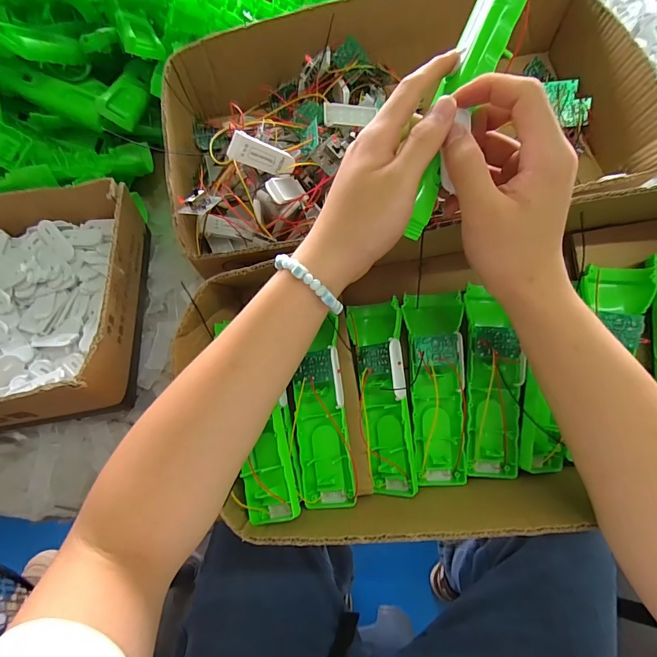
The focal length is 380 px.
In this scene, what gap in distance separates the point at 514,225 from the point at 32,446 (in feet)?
1.435

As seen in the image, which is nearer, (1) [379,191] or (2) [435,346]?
(1) [379,191]

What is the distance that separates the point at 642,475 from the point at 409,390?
0.157 meters

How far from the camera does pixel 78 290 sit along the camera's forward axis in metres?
0.372

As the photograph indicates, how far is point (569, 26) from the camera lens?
0.387 meters

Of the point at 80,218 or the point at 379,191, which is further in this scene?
the point at 80,218

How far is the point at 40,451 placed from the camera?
13.72 inches

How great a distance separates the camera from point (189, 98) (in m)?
0.404

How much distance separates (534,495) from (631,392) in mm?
132

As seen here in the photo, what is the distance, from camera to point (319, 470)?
1.030 feet

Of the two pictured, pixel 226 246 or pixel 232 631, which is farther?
pixel 232 631

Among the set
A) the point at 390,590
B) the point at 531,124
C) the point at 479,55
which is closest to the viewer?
the point at 531,124

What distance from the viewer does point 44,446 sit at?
35.2 centimetres

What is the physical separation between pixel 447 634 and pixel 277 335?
428mm

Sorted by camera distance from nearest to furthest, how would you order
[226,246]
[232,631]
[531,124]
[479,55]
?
[531,124] < [479,55] < [226,246] < [232,631]

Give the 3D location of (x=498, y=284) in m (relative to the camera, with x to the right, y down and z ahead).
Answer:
(0.106, -0.027, 0.236)

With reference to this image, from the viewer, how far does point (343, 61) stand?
36.8cm

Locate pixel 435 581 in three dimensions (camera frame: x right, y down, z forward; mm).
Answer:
(251, 594, 887)

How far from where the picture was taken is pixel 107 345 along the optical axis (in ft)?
0.980

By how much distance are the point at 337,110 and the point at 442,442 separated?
1.022 feet

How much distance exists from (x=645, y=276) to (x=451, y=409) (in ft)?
0.603

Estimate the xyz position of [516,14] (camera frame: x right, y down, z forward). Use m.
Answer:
(0.110, -0.183, 0.221)

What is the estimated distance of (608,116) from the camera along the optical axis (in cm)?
36.5
